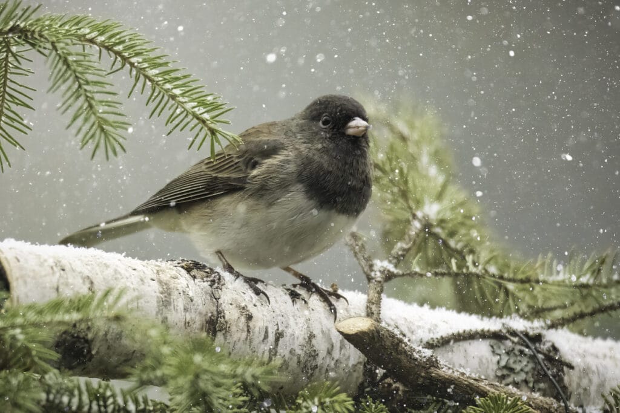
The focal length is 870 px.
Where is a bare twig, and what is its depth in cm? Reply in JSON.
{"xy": [488, 336], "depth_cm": 36.4}
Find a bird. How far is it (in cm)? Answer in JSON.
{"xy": [266, 194], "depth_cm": 38.1}
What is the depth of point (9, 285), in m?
0.26
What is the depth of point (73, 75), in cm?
27.4
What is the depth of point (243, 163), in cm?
40.3
